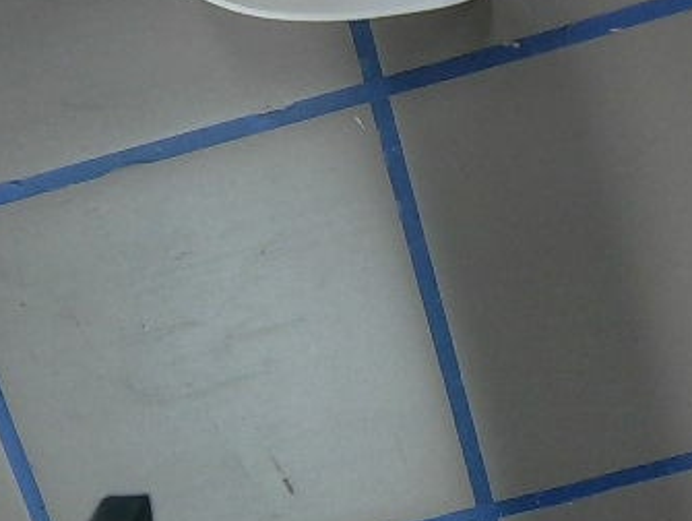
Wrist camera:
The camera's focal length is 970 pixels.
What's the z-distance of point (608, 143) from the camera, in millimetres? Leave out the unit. 483
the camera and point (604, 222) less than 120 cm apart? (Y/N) Y.
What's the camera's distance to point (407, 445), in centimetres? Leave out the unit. 52.2
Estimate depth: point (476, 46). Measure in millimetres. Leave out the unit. 474
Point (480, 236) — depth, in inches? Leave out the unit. 19.5
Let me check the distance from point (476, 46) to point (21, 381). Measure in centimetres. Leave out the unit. 29.4
